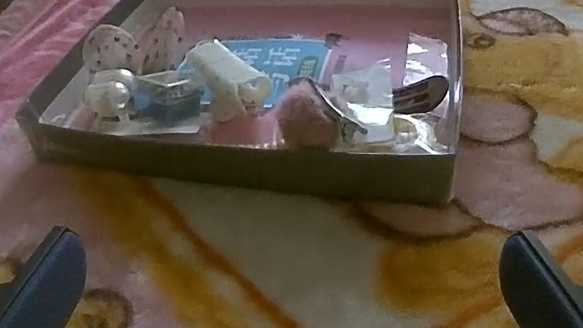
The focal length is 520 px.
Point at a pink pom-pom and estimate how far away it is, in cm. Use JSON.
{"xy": [304, 115], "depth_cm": 27.0}
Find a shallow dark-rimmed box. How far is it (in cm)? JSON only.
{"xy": [415, 2], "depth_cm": 44.2}
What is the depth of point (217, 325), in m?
0.230
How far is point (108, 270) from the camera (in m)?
0.266
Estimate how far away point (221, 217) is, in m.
0.291
